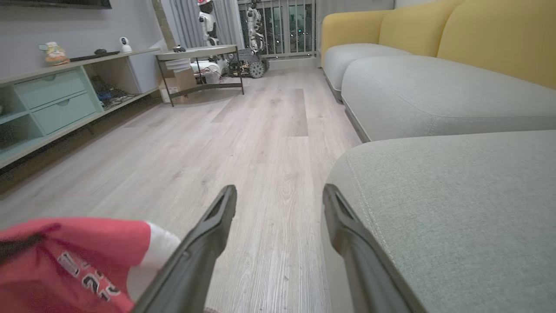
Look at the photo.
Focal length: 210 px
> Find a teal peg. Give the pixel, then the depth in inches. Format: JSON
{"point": null, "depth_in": null}
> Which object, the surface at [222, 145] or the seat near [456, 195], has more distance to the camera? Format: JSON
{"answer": "surface at [222, 145]"}
